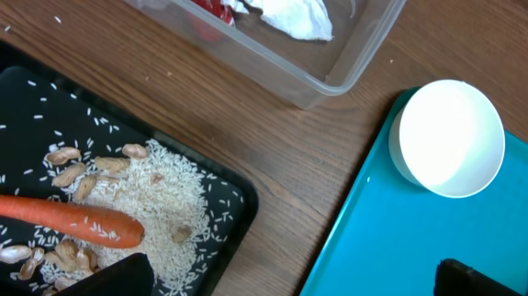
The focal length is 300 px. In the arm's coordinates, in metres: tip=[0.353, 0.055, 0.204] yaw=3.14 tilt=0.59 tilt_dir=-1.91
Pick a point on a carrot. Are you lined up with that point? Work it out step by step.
Carrot: at (61, 217)
Where the gripper would land: (249, 217)
Offset right in the image ≈ -0.159 m
Offset up in the image ≈ 0.003 m
Image right, in the arm's axes = (cos(yaw), sin(yaw)) = (cos(3.14), sin(3.14)) = (-1.000, 0.002)
Image up, in the arm's axes = (-sin(yaw), cos(yaw)) = (-0.002, -1.000)
Move = offset right × image right + offset up × image up = -0.159 × (-1.000, 0.002) + 0.003 × (-0.002, -1.000) = (0.159, -0.003) m
Goal = tip + move = (0.353, 0.055) + (0.159, -0.003) = (0.512, 0.052) m
Length of the move = √(0.159² + (-0.003)²) = 0.159 m
Lined up (within 0.02 m)? 0.159 ≥ 0.02, so no
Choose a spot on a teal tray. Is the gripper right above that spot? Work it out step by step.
Teal tray: at (402, 228)
Where the gripper would land: (249, 217)
Offset right in the image ≈ 0.170 m
Offset up in the image ≈ -0.015 m
Image right, in the arm's axes = (cos(yaw), sin(yaw)) = (cos(3.14), sin(3.14)) = (-1.000, 0.002)
Image up, in the arm's axes = (-sin(yaw), cos(yaw)) = (-0.002, -1.000)
Move = offset right × image right + offset up × image up = 0.170 × (-1.000, 0.002) + (-0.015) × (-0.002, -1.000) = (-0.170, 0.015) m
Goal = tip + move = (0.353, 0.055) + (-0.170, 0.015) = (0.183, 0.070) m
Length of the move = √((-0.170)² + 0.015²) = 0.171 m
Lined up (within 0.02 m)? 0.171 ≥ 0.02, so no
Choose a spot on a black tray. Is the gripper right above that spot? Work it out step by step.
Black tray: at (28, 136)
Where the gripper would land: (249, 217)
Offset right in the image ≈ -0.199 m
Offset up in the image ≈ 0.074 m
Image right, in the arm's axes = (cos(yaw), sin(yaw)) = (cos(3.14), sin(3.14)) = (-1.000, 0.002)
Image up, in the arm's axes = (-sin(yaw), cos(yaw)) = (-0.002, -1.000)
Move = offset right × image right + offset up × image up = -0.199 × (-1.000, 0.002) + 0.074 × (-0.002, -1.000) = (0.199, -0.074) m
Goal = tip + move = (0.353, 0.055) + (0.199, -0.074) = (0.552, -0.019) m
Length of the move = √(0.199² + (-0.074)²) = 0.212 m
Lined up (within 0.02 m)? 0.212 ≥ 0.02, so no
